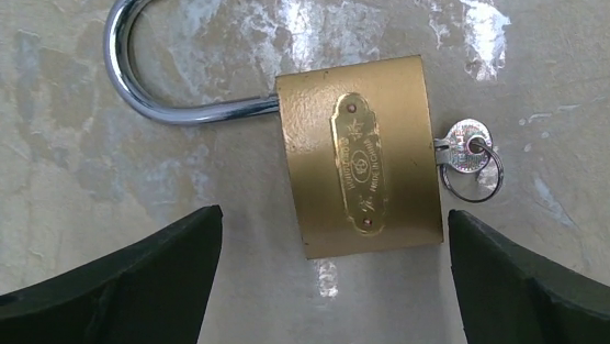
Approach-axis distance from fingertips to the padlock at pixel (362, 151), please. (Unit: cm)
1.5 cm
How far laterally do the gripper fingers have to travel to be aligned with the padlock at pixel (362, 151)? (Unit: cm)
right 1.0 cm
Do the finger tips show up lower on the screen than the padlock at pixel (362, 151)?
yes
